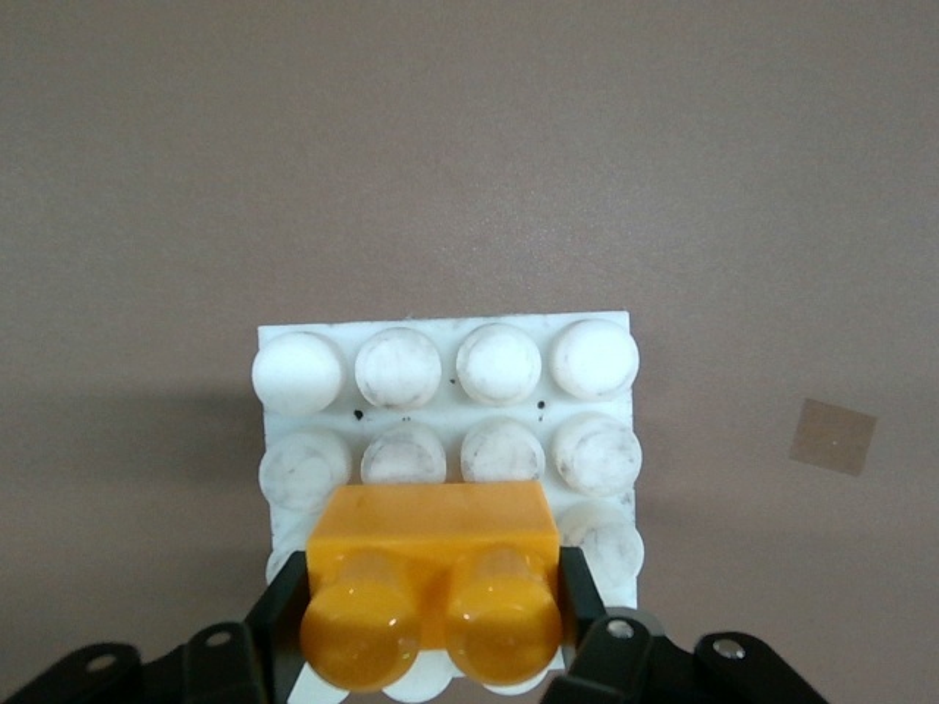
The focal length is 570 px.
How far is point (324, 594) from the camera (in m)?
0.12
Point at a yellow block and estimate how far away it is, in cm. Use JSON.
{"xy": [418, 565], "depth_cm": 13.7}
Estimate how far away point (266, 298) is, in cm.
19.4
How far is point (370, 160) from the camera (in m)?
0.19
